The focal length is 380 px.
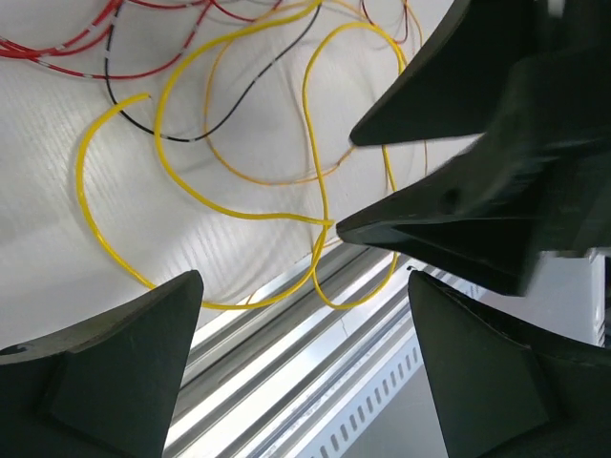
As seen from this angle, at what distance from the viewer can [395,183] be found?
30.5 centimetres

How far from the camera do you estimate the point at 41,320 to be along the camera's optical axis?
0.167m

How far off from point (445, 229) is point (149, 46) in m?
0.159

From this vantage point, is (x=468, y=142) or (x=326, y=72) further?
(x=468, y=142)

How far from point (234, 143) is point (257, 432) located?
0.185 meters

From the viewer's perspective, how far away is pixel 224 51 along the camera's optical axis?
0.664ft

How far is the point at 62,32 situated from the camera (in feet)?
0.519

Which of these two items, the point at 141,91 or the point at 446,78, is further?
the point at 141,91

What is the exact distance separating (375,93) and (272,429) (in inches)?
9.91

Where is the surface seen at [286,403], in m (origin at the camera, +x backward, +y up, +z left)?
(-0.261, -0.113, 0.004)

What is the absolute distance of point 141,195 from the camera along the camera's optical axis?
18.6cm

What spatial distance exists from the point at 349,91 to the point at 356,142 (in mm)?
91

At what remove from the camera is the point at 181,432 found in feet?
0.705

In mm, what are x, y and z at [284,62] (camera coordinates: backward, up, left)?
(-226, 109, 4)

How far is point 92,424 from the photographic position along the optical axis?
0.077 m

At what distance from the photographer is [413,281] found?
14.0 centimetres

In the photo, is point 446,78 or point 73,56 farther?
point 73,56
